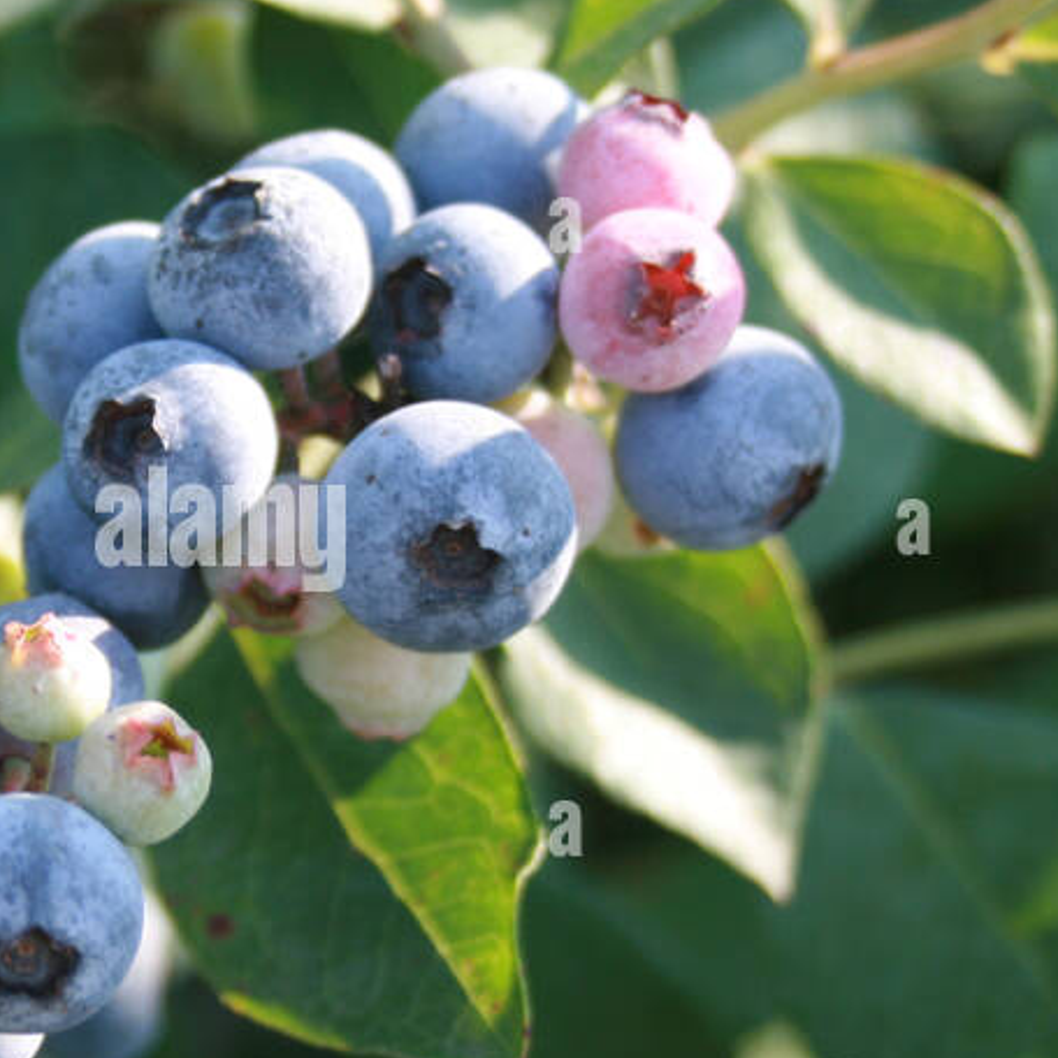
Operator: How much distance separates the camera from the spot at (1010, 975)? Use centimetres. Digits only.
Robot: 25.2
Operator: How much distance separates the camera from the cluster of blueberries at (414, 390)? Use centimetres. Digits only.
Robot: 19.6
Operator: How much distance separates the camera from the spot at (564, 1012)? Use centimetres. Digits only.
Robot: 27.8
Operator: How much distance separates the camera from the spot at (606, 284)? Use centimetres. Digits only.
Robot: 19.0
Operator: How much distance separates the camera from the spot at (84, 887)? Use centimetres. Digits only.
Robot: 17.5
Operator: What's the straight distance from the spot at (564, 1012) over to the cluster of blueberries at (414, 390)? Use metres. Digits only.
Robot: 0.095
